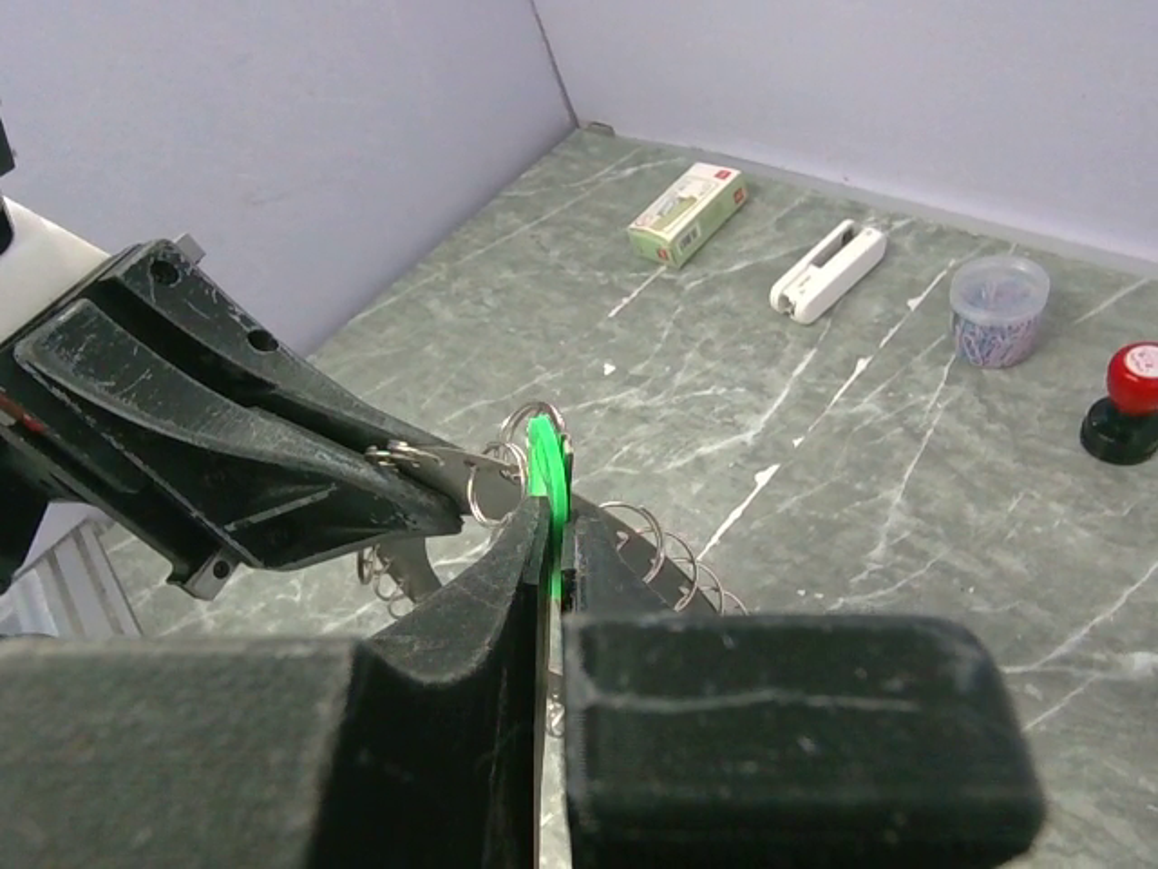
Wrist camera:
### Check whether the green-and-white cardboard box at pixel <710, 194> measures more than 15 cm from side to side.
nope

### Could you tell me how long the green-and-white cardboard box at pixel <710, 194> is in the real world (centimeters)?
My estimate is 11.8 cm.

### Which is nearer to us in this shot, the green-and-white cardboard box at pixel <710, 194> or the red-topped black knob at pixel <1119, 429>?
It looks like the red-topped black knob is nearer.

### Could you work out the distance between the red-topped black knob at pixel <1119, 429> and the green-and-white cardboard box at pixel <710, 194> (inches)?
Best guess: 15.2 in.

